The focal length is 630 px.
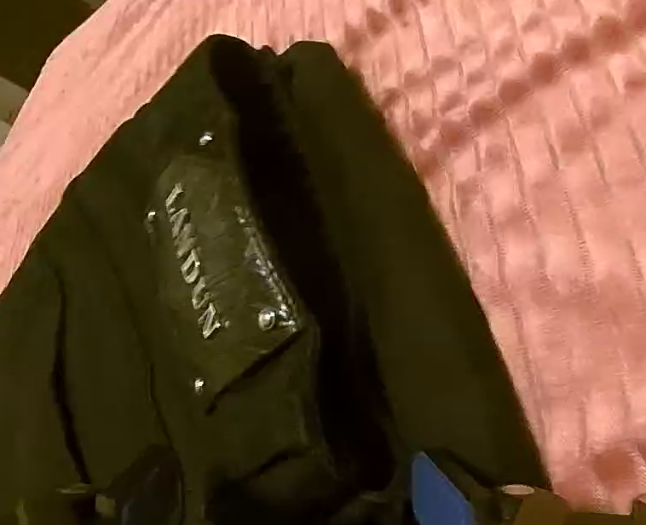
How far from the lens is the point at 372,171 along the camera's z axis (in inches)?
9.03

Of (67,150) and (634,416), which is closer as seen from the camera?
(634,416)

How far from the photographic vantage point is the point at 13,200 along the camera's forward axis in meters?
0.588

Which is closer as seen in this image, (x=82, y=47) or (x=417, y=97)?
(x=417, y=97)

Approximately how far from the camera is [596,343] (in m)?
0.165

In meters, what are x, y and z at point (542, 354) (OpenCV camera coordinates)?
(0.062, 0.025, 0.176)

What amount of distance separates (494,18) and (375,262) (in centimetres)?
11.4

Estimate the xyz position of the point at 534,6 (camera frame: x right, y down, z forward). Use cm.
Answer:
(8.1, -9.8, 22.8)

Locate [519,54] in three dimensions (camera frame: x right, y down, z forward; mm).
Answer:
(72, -77, 225)

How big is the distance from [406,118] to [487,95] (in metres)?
0.038

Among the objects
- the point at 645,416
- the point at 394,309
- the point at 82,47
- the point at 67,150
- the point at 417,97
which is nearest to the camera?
the point at 645,416

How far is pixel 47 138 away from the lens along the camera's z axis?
586mm

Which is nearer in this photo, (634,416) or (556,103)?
(634,416)

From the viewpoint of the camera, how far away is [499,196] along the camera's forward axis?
0.208m

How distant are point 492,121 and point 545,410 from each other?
0.105 meters

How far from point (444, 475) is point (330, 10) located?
27.5 cm

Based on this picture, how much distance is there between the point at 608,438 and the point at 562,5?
0.508 feet

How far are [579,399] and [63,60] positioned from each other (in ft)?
2.215

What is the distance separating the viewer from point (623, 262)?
168 millimetres

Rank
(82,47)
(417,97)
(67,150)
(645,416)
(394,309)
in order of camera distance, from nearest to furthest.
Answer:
(645,416) → (394,309) → (417,97) → (67,150) → (82,47)

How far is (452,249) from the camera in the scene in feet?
0.690

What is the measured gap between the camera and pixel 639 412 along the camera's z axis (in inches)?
5.85

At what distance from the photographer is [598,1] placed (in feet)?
0.673
